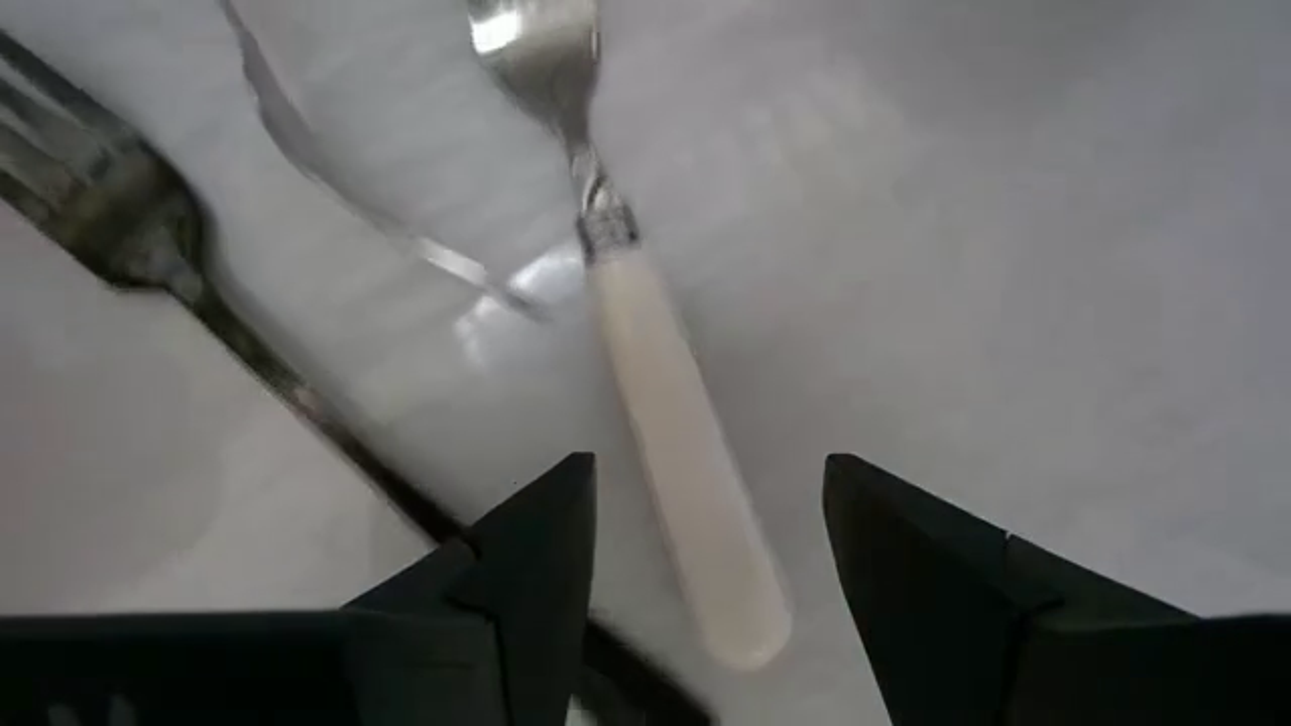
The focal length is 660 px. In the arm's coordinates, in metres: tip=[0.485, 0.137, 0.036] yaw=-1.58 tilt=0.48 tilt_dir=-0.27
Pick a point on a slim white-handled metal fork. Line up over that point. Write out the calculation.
Slim white-handled metal fork: at (656, 412)
Spot straight below the gripper: (682, 474)
Offset right in the picture: about -0.005 m
Offset up in the picture: about 0.013 m
Picture right, in the arm's axes = (cos(yaw), sin(yaw)) = (cos(-1.58), sin(-1.58)) = (-0.009, -1.000)
Picture up, in the arm's axes = (-sin(yaw), cos(yaw)) = (1.000, -0.009)
Move = offset right * picture right + offset up * picture up = -0.005 * (-0.009, -1.000) + 0.013 * (1.000, -0.009) = (0.013, 0.005) m
Target = tip + move = (0.485, 0.137) + (0.013, 0.005) = (0.498, 0.142) m
Length of the move = sqrt(0.013^2 + 0.005^2) = 0.014 m
Lined up to begin with (within 0.02 m)? 0.014 < 0.02, so yes
